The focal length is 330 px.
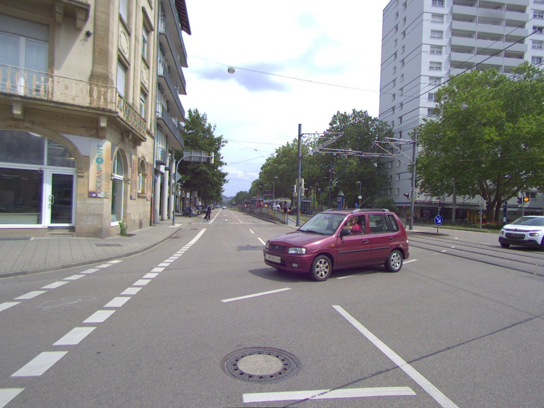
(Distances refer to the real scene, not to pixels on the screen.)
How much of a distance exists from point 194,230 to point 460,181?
37.8m

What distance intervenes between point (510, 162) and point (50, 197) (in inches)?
1875

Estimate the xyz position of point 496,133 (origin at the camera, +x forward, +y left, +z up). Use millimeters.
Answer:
(42904, -28343, 8515)

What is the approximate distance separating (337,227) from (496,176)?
5069cm

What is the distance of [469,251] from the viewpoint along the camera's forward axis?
12206 mm

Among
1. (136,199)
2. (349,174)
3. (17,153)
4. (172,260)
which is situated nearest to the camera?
(172,260)

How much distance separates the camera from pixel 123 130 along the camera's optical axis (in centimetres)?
1507

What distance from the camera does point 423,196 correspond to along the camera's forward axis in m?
61.7

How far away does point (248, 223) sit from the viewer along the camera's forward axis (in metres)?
26.7

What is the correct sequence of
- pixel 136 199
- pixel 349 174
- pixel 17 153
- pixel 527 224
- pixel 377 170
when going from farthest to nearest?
pixel 377 170 → pixel 349 174 → pixel 136 199 → pixel 527 224 → pixel 17 153

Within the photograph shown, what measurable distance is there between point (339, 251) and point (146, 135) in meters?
16.2

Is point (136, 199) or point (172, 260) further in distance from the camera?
point (136, 199)

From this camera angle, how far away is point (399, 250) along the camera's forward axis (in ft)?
27.9

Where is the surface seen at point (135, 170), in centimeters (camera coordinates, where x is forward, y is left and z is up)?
(1779, 733, 169)

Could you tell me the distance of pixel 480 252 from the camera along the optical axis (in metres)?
12.2

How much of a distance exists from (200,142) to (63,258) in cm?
3461

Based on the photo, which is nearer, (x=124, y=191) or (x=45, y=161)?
(x=45, y=161)

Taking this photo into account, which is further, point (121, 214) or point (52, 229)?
point (121, 214)

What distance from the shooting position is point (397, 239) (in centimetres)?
838

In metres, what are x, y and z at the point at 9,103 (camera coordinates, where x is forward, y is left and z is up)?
(11.48, 9.12, 3.34)

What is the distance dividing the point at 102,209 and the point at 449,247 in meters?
13.8

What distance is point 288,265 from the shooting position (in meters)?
8.60

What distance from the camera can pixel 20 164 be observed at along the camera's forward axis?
11867mm
